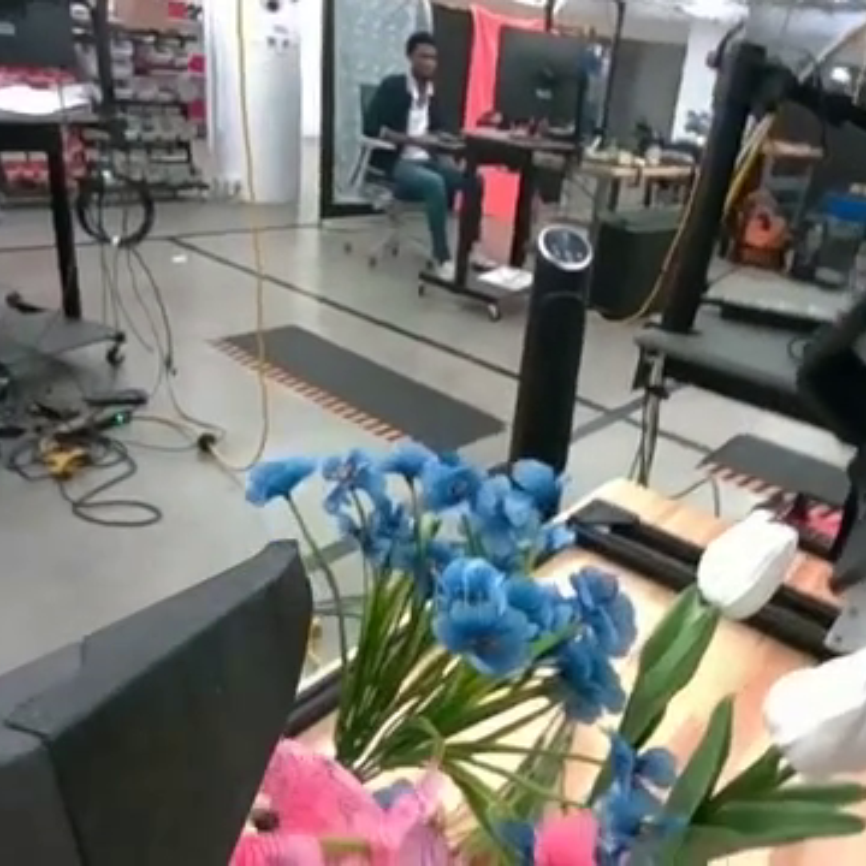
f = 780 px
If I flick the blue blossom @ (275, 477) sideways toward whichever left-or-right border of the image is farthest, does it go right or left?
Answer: right
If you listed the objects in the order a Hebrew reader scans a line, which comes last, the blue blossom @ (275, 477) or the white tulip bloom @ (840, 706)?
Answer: the blue blossom
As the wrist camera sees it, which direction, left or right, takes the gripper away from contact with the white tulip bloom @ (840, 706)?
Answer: left
